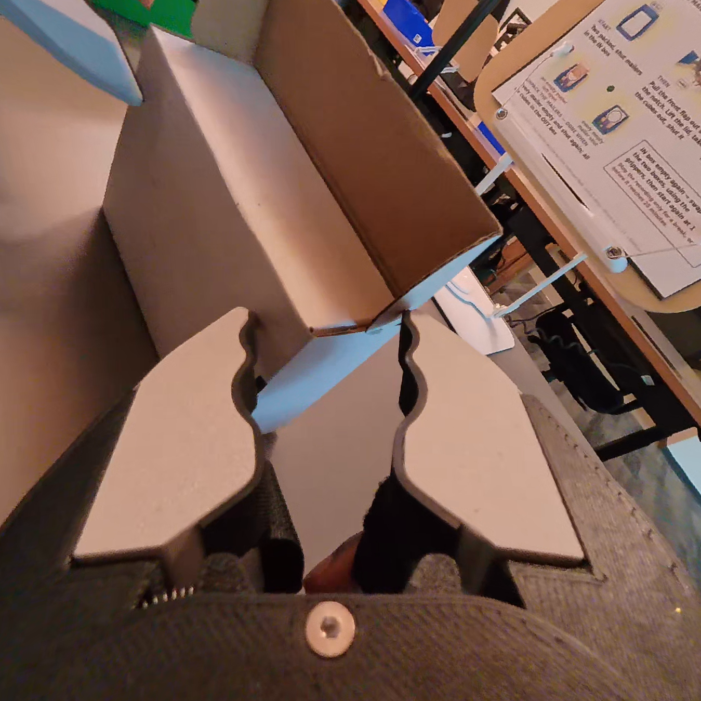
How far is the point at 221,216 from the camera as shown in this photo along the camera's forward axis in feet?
0.486

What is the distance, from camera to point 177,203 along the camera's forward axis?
168mm

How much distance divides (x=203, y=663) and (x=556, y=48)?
58.5cm

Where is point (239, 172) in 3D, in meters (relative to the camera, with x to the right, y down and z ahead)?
(-0.041, -0.065, 0.149)

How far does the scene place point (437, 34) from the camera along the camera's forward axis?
6.174 feet

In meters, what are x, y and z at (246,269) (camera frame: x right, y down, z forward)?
(-0.037, -0.028, 0.142)

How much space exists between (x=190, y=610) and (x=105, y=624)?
0.012 metres

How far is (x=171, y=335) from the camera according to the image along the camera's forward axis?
19.0 cm

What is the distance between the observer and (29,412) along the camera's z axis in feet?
0.510

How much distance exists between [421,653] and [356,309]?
0.110 metres

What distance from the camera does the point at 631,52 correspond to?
1.374ft

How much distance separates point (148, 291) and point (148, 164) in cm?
5.8

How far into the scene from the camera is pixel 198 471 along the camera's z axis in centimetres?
7.3

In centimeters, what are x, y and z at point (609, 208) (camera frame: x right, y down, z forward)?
(25.0, -14.0, 41.9)

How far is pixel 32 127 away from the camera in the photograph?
0.226m

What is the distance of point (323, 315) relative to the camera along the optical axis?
135mm
